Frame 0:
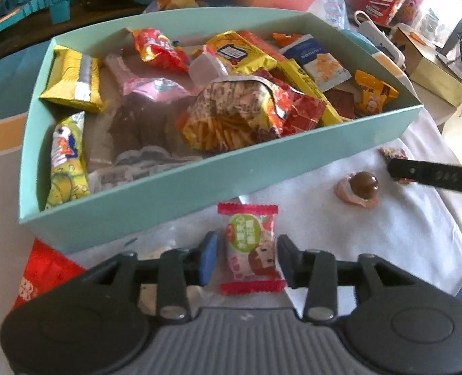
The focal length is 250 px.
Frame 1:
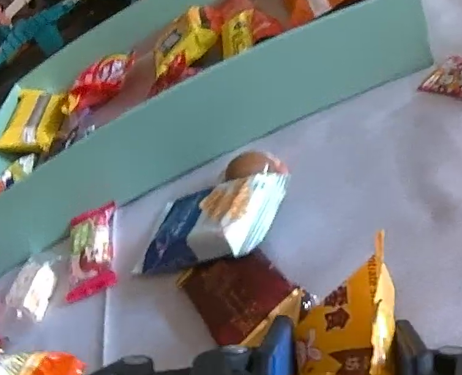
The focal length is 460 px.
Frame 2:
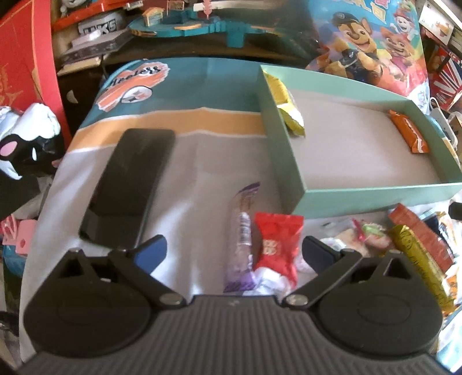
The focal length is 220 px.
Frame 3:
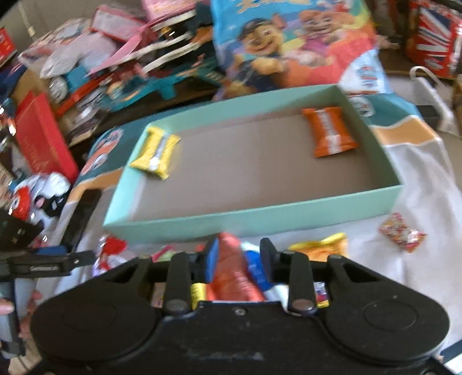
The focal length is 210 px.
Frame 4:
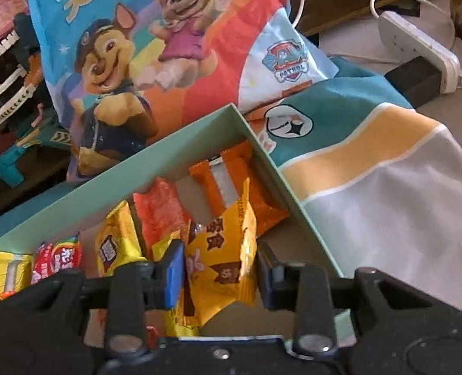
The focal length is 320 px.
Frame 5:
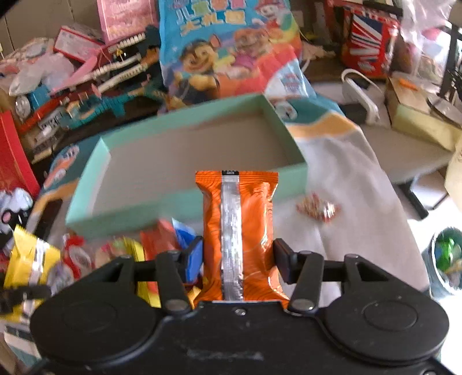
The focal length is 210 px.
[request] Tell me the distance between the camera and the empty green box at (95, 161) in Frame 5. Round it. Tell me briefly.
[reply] 15in or so.
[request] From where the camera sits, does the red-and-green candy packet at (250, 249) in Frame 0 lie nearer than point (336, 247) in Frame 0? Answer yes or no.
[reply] Yes
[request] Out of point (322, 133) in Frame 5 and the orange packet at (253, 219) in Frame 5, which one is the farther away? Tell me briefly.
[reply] Probably point (322, 133) in Frame 5.
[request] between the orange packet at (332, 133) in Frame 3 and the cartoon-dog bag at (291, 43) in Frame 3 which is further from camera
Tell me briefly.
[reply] Probably the cartoon-dog bag.
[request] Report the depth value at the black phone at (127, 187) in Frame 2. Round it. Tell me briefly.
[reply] 9in from the camera.
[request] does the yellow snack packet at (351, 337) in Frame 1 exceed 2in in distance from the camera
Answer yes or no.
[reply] Yes
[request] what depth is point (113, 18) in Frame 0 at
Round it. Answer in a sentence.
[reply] That's 13in.
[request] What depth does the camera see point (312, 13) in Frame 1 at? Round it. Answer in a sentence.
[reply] That's 14in.
